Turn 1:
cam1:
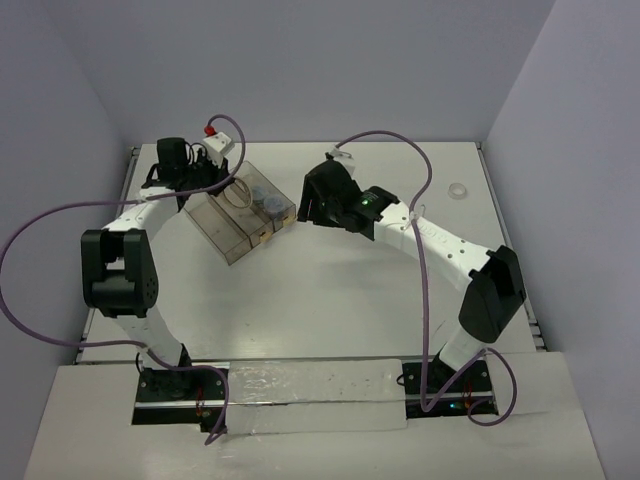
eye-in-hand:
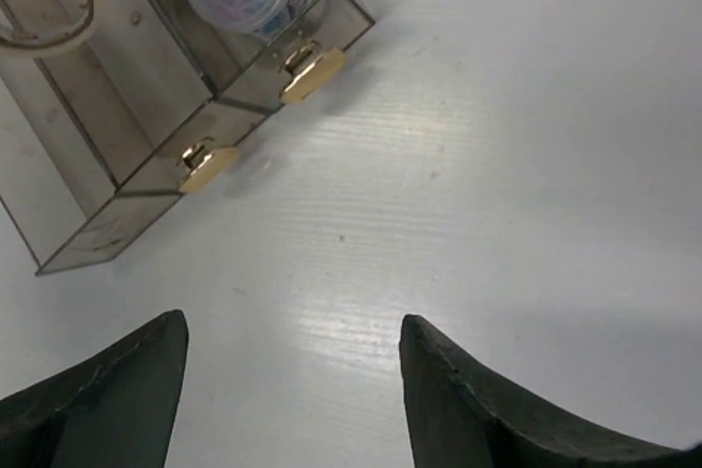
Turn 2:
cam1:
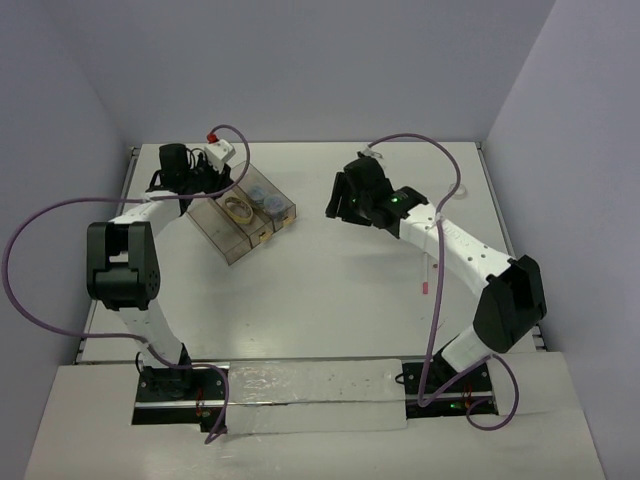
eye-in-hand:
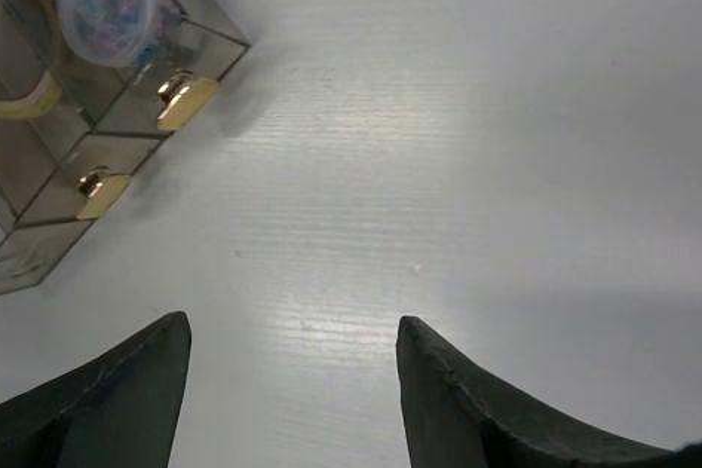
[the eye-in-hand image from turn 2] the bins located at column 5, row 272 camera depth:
36.9 cm.
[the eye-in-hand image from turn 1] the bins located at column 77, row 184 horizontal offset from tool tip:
Left by 16.0 cm.
